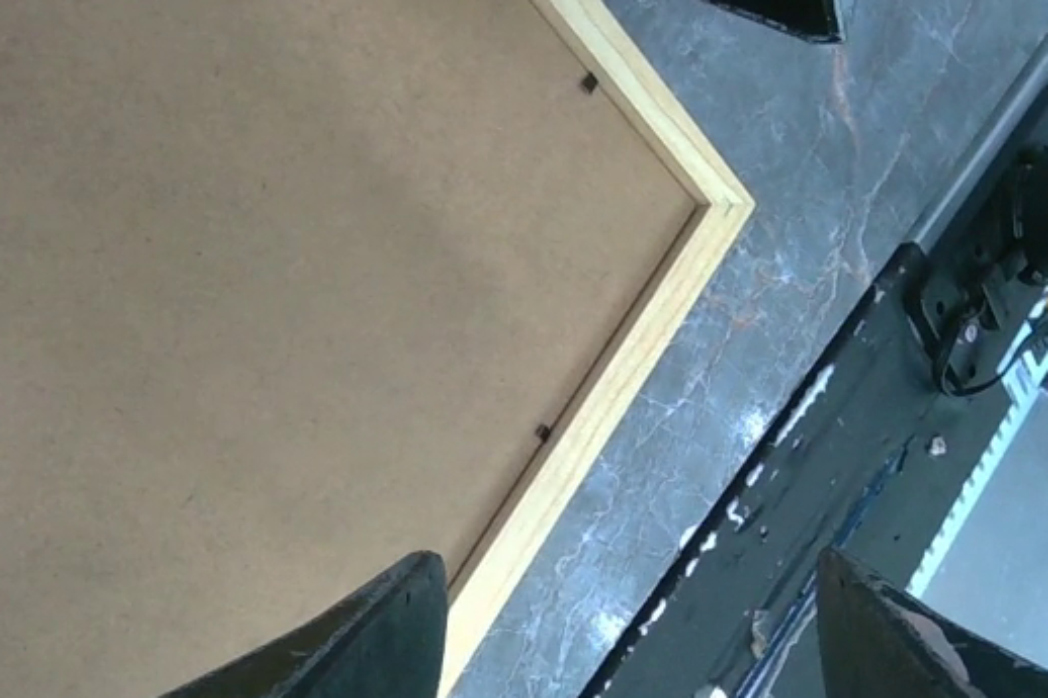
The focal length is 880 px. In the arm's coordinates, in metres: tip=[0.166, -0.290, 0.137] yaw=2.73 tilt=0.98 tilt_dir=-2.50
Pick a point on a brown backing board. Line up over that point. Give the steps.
Brown backing board: at (229, 235)
Spot straight below the gripper: (367, 497)
Gap right in the image ≈ -0.036 m
Gap up in the image ≈ 0.070 m
Image right, in the arm's axes = (cos(yaw), sin(yaw)) = (cos(2.73), sin(2.73)) = (-0.916, 0.400)
Image up, in the arm's axes = (-sin(yaw), cos(yaw)) = (-0.400, -0.916)
Move = gap right × image right + gap up × image up = -0.036 × (-0.916, 0.400) + 0.070 × (-0.400, -0.916) = (0.005, -0.079) m
Target = tip + move = (0.166, -0.290) + (0.005, -0.079) = (0.171, -0.369) m
Length of the move = √(0.005² + (-0.079)²) = 0.079 m
Already lined up (within 0.02 m)? 0.079 ≥ 0.02, so no
